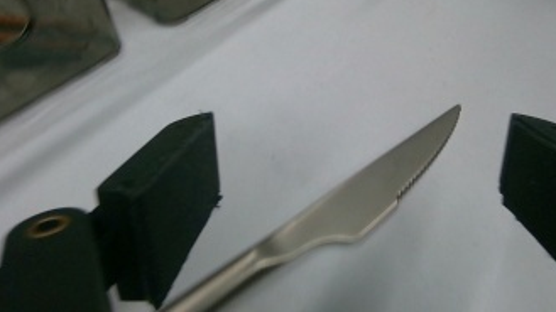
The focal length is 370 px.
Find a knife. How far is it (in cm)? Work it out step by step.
Pixel: (367, 193)
Opposite edges: (309, 206), (335, 244)
Apparent span = √((335 - 309)² + (244 - 206)²) = 46 px
Actual span ≈ 1.7 cm
Distance = focal length × actual span / apparent span = 370 × 1.7 / 46 = 13.7 cm
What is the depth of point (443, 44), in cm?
22.9
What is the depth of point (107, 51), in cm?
18.2
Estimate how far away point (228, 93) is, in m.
0.18
